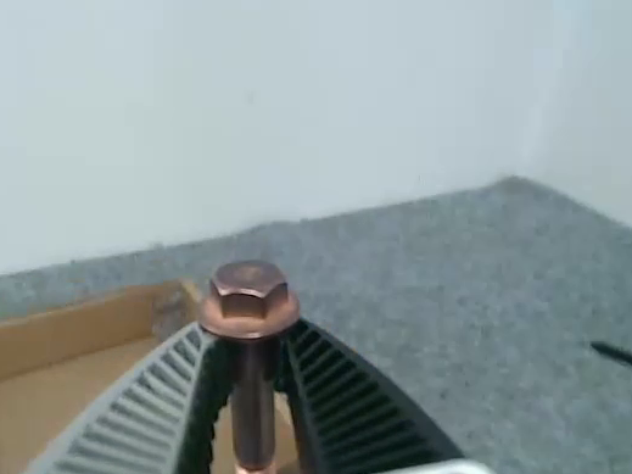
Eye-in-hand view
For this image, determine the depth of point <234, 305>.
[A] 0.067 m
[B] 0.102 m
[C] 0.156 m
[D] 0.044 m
[B] 0.102 m
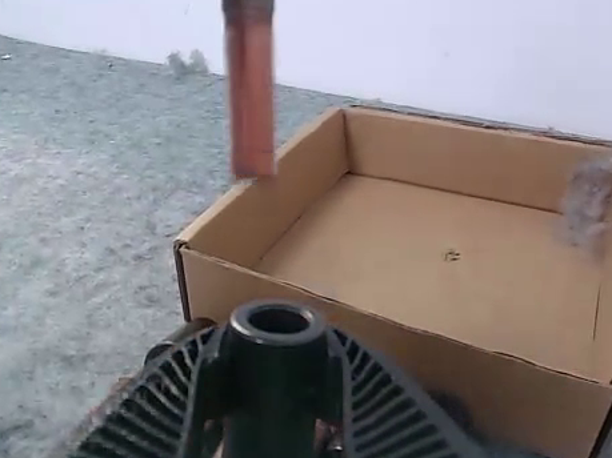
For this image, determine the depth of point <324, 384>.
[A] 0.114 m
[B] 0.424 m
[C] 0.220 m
[A] 0.114 m
